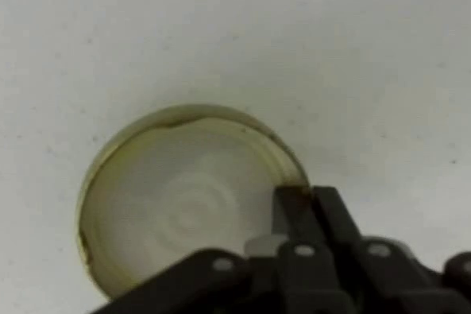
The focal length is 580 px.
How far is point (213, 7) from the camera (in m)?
0.160
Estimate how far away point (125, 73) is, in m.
0.166
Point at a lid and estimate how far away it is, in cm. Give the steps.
Position in the image: (167, 198)
Edges: (77, 224), (292, 151)
Size in pixels = √((292 − 77)² + (224 − 151)²) = 227 px
True size ≈ 6.3 cm
Distance from the camera = focal length × true size / size in pixels = 580 × 6.3 / 227 = 16.1 cm
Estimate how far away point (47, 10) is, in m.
0.155
